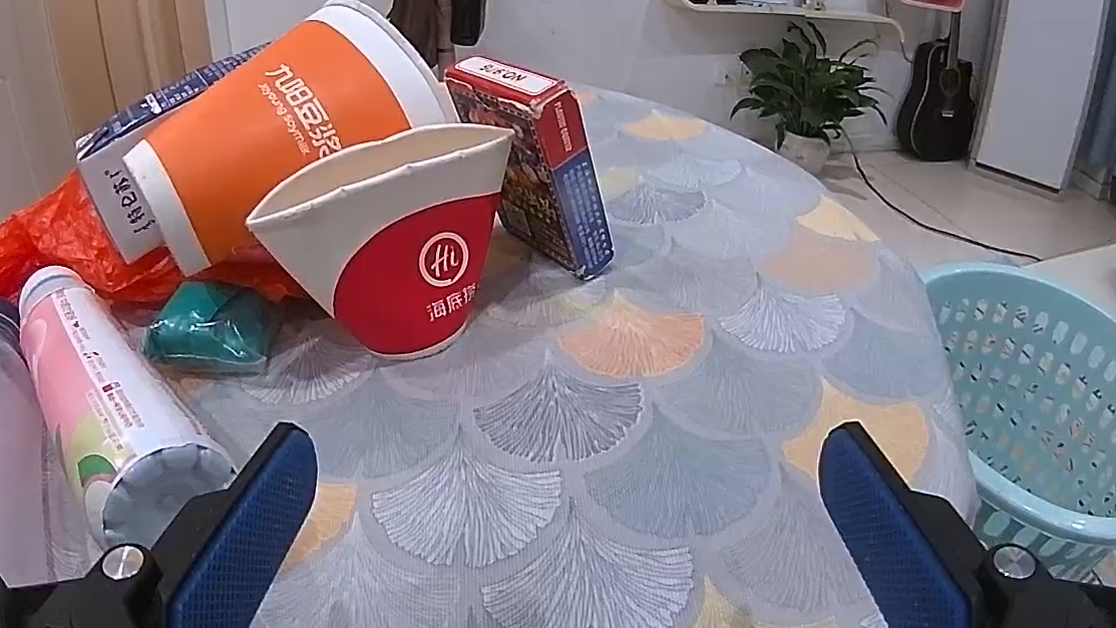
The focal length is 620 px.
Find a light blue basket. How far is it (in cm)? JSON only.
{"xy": [1068, 415], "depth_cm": 38.2}
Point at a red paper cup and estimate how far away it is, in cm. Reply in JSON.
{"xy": [416, 255], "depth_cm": 18.1}
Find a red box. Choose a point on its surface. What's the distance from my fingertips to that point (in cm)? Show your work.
Where the fingertips would meet: at (581, 434), depth ≈ 12.9 cm
Red box: at (551, 160), depth ≈ 19.4 cm
Forward = object depth − fingertip depth = 19.4 − 12.9 = 6.5 cm
Right of the fingertips ≈ -0.9 cm
Down from the fingertips ≈ -6.9 cm
Distance = √(forward² + right² + down²) = √(6.5² + (-0.9)² + (-6.9)²) = 9.5 cm
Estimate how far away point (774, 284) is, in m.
0.260
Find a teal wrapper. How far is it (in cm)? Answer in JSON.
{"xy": [211, 325], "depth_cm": 18.0}
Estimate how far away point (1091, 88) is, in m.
1.777
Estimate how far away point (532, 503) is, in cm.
17.2
